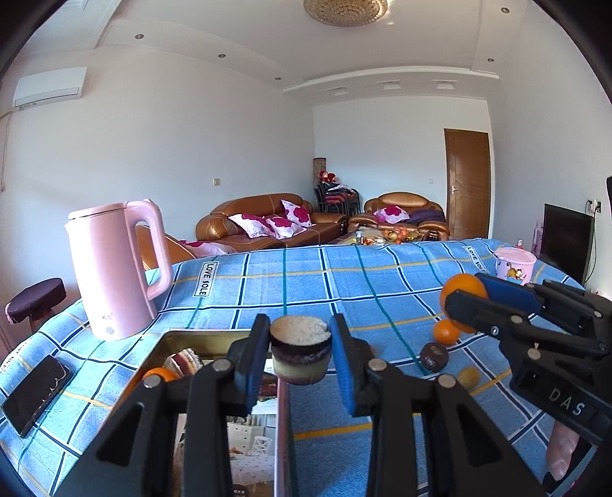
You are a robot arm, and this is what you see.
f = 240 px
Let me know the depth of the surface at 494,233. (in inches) Estimated at 122.5 in.
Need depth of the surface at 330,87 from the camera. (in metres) Looks like 3.209 m.
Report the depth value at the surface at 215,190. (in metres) Estimated at 2.625 m.
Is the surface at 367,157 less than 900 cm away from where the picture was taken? yes
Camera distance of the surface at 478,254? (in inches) Around 18.4 in.
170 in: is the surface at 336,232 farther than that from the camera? no
